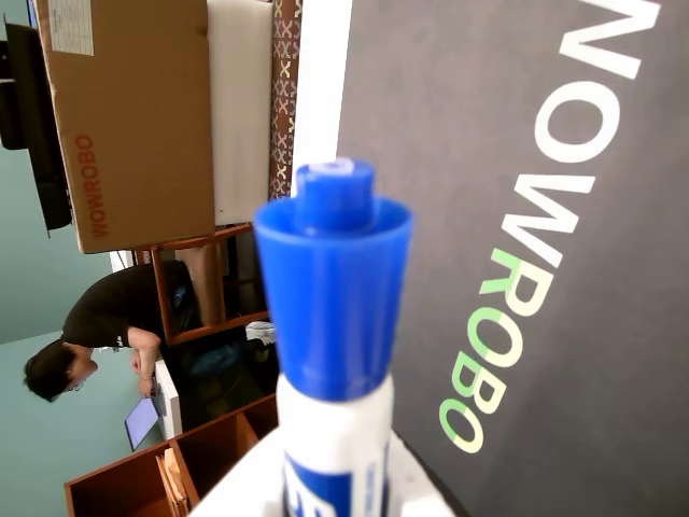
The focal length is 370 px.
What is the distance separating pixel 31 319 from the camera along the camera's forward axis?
102.85 inches

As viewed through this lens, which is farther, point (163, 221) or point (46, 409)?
point (46, 409)

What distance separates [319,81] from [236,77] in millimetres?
369

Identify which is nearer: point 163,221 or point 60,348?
point 163,221

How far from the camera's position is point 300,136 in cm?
39.5

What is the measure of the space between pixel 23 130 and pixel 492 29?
0.63 m

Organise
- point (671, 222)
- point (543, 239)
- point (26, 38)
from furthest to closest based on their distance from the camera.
point (26, 38) > point (543, 239) > point (671, 222)

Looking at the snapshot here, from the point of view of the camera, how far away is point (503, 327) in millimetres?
242

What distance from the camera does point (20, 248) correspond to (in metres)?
2.42

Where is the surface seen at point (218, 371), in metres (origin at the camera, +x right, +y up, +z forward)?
(-0.626, -0.539, 1.885)

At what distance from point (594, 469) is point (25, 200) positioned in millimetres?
3058

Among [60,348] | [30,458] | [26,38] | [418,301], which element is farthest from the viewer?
[30,458]

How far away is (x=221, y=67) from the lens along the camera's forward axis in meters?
0.62

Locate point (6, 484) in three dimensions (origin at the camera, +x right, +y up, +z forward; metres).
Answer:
(-1.642, -1.078, 1.761)

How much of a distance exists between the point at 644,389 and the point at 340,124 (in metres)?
0.29

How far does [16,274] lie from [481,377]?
3149 mm

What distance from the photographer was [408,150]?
280 millimetres

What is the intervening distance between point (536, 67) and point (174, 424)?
181.7 centimetres

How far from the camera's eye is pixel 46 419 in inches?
81.68

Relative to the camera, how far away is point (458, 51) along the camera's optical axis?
234mm

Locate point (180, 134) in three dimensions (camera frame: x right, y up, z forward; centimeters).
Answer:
(-27.1, 21.7, 62.8)

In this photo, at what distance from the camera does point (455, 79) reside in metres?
0.24

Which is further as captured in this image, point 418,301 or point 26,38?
point 26,38
